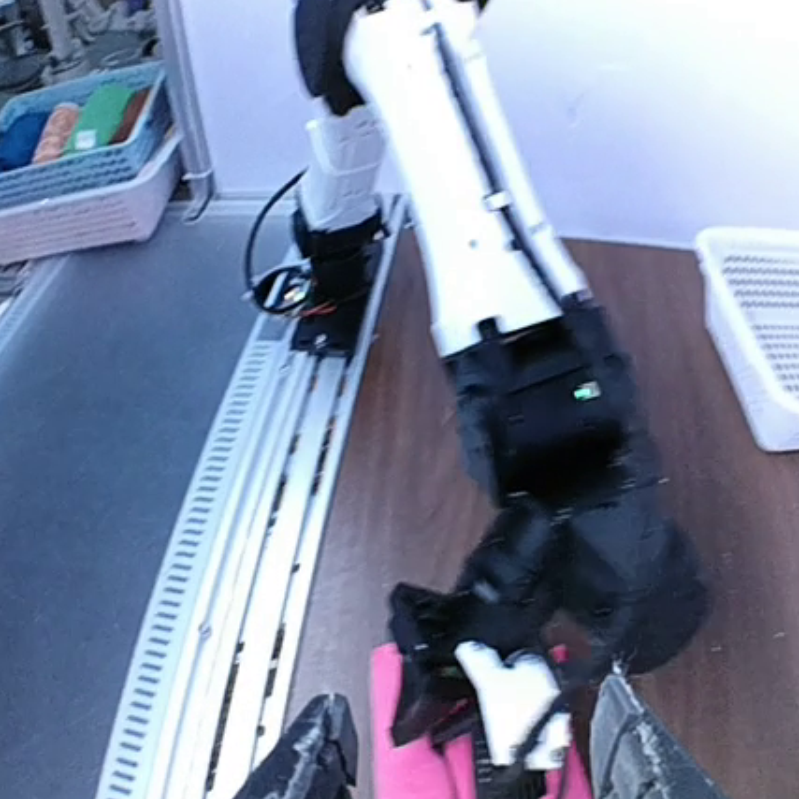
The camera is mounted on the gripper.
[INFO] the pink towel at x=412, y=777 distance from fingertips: 319 mm
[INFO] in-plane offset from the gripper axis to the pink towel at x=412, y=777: 36 mm to the left, then 277 mm down
